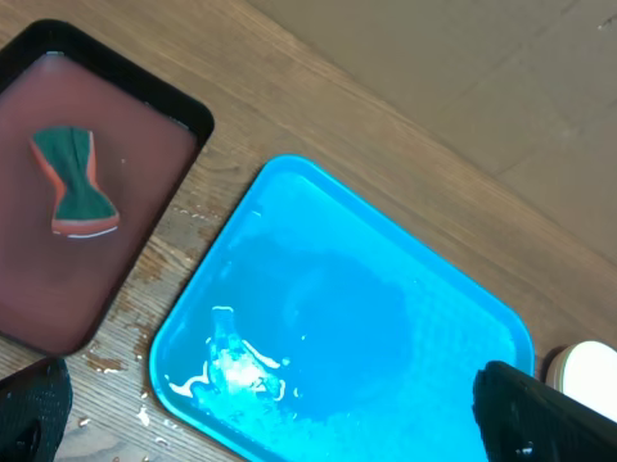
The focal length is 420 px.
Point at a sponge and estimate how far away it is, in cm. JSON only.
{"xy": [85, 213], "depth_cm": 33.7}
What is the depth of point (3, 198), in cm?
33.8
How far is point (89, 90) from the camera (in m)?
0.408
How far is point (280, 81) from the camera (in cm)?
53.9
